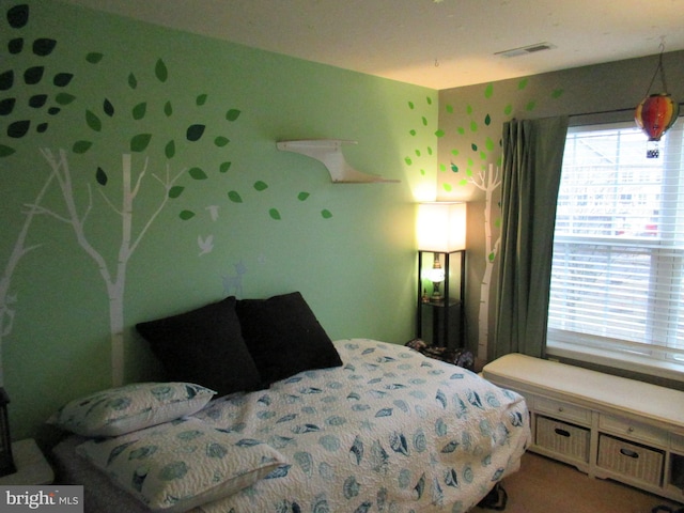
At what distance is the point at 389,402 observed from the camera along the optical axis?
2309 millimetres

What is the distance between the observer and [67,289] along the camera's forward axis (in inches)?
84.1

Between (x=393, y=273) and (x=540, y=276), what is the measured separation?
100cm

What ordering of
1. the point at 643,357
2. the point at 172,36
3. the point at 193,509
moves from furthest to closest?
1. the point at 643,357
2. the point at 172,36
3. the point at 193,509

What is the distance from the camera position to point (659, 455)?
100 inches

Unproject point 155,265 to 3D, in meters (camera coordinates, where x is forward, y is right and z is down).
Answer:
(2.41, -0.90, 0.04)

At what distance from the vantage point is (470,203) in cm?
372

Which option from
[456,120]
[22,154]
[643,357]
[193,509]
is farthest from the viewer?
[456,120]

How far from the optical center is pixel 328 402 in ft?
7.55

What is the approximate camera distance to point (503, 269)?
3.43 m

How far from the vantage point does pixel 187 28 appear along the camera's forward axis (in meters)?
2.38

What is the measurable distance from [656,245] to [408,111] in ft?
5.99

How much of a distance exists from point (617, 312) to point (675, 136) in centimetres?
109

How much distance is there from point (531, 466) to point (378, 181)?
196cm

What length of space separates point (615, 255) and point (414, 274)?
1.37m

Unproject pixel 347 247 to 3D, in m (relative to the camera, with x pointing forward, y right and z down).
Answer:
(3.30, 0.04, -0.06)

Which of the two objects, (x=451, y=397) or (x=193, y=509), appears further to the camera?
(x=451, y=397)

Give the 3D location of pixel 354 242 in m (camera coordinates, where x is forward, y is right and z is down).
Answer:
(3.35, 0.08, -0.10)

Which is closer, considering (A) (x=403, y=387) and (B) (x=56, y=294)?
(B) (x=56, y=294)

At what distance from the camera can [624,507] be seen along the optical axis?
8.28 ft

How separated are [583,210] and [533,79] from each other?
36.4 inches

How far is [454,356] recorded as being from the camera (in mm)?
3414

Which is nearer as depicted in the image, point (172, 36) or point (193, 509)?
point (193, 509)
